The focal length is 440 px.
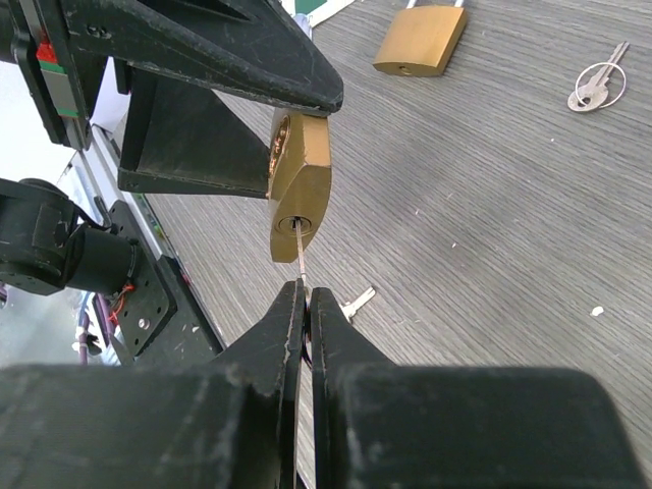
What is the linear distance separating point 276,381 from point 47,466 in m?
0.04

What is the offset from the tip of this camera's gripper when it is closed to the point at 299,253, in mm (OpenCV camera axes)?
(-4, -14, 27)

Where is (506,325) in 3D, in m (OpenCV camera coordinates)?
(0.095, 0.042, 0.232)

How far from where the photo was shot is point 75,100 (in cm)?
14.2

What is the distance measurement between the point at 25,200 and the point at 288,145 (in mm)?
315

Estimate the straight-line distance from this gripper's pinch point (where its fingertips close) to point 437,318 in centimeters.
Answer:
13.0

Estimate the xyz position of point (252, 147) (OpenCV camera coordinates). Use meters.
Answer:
(-0.034, -0.045, 0.204)

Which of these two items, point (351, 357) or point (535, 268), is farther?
point (535, 268)

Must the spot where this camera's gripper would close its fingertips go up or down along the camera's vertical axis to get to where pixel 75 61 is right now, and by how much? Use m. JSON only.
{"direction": "up", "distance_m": 0.071}

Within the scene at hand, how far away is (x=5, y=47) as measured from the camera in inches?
5.79

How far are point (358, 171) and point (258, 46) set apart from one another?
0.629ft

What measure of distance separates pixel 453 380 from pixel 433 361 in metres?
0.23

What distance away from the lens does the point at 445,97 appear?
0.973ft

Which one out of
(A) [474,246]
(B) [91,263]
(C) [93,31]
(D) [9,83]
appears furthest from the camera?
(D) [9,83]

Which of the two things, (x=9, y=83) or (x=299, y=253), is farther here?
(x=9, y=83)

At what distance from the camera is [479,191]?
0.863 ft

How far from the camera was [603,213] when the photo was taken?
0.723 ft

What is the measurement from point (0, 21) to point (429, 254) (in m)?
0.23

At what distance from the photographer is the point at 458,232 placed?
0.863ft

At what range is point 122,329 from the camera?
0.43 metres

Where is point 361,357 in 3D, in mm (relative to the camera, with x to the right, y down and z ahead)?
(7, 22, 85)

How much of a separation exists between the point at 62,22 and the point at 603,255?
237mm

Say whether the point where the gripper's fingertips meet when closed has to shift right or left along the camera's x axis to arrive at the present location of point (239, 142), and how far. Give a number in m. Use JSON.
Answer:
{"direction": "left", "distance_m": 0.033}

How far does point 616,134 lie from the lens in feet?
0.74

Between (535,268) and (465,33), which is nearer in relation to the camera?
(535,268)

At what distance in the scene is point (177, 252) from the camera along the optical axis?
43.2 cm

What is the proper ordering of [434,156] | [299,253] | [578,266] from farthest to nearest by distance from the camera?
[434,156], [578,266], [299,253]
